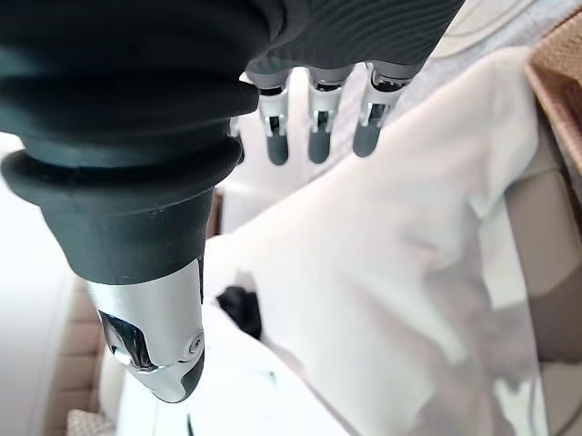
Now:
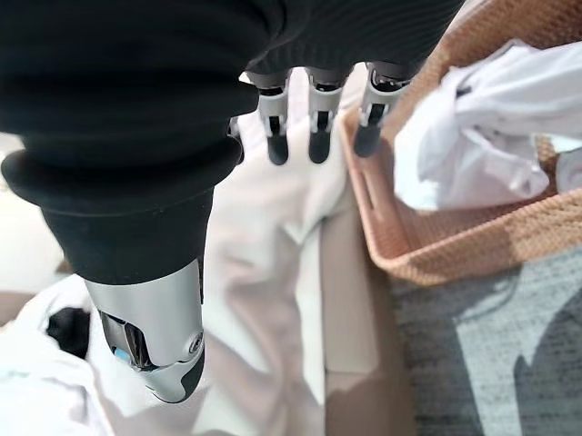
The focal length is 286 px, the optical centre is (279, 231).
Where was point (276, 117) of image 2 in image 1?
on the gripper
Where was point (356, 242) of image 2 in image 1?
[563, 213]
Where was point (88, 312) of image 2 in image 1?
[253, 291]
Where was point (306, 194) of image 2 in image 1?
[489, 158]
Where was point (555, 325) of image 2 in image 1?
out of view
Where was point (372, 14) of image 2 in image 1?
on the gripper
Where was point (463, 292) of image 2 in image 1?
out of view
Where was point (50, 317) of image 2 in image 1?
[218, 297]
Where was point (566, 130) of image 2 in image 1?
out of view
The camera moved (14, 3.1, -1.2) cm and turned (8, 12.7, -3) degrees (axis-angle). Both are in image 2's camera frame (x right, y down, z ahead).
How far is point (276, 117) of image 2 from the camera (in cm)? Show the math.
Match in image 1: it moves with the camera, so can't triangulate
Estimated depth ≈ 14.9 cm
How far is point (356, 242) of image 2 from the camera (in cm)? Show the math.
Match in image 1: (563, 213)
Lens distortion: small
Corrected for the turn = (563, 213) rotated by (-8, -12.7, 3) degrees = (459, 264)
Disparity in x = 459 - 356 = 103 px
Pixels from centre = 459 - 279 = 180 px
Depth = (focal length * move right - pixels from centre * move ahead) / disparity = (286 * 14 - 180 * (-1.2)) / 103 = (4004 - (-216)) / 103 = 4220 / 103 = 41.0 cm
